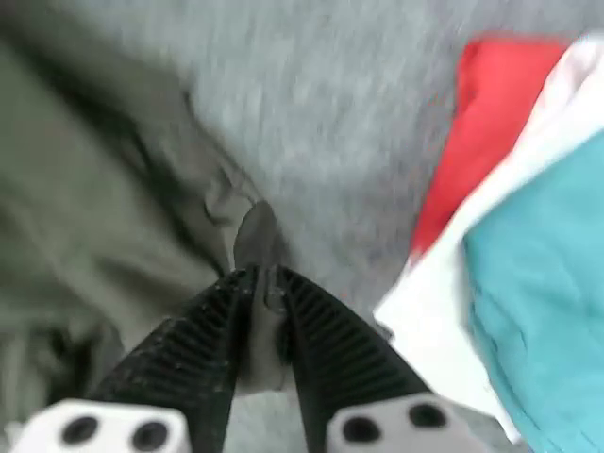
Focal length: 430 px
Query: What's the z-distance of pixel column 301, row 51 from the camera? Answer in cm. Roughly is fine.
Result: 18
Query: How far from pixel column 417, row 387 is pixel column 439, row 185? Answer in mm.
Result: 112
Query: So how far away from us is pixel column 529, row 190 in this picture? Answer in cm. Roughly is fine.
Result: 17
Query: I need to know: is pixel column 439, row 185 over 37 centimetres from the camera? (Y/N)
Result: N
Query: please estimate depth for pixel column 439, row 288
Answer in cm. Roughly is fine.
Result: 18
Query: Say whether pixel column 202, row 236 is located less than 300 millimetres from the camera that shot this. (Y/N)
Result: Y
